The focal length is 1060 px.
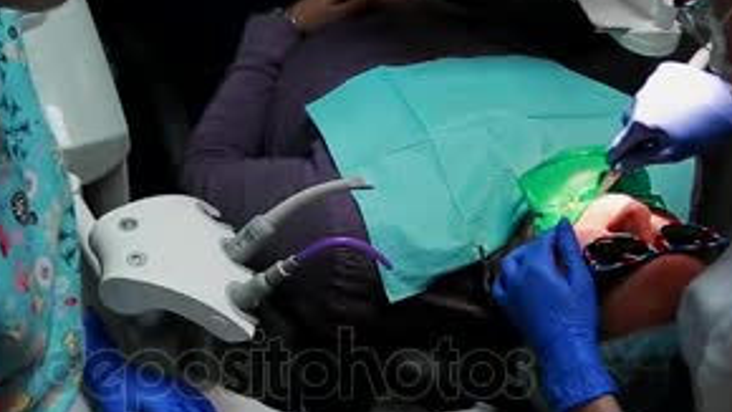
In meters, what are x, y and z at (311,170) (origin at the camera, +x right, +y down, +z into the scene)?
(-0.07, -0.04, 1.29)

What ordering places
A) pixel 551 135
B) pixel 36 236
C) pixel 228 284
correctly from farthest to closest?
pixel 551 135, pixel 228 284, pixel 36 236

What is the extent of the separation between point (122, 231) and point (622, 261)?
53cm

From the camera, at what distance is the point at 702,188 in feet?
4.71

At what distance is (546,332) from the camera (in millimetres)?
1112

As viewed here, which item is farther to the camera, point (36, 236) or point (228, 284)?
point (228, 284)

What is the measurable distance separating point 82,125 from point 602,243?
599 millimetres

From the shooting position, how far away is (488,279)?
4.09ft

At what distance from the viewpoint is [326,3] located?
62.5 inches

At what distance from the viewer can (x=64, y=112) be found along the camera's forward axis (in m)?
1.21

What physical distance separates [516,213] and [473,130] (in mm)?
114

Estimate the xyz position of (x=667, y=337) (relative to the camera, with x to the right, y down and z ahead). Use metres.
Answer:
(0.31, 0.14, 1.14)

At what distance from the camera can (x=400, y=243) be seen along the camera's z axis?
1.21m

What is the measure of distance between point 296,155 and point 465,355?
342 millimetres

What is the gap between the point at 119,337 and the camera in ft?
4.10

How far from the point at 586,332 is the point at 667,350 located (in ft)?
0.29

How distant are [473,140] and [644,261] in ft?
0.84

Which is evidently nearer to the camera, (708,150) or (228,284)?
(228,284)

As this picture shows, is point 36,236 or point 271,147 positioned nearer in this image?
point 36,236

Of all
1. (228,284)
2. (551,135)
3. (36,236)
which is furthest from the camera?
(551,135)

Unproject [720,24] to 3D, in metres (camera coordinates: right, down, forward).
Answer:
(0.30, -0.15, 0.92)

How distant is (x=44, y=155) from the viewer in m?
0.98

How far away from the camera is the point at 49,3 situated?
2.70 feet
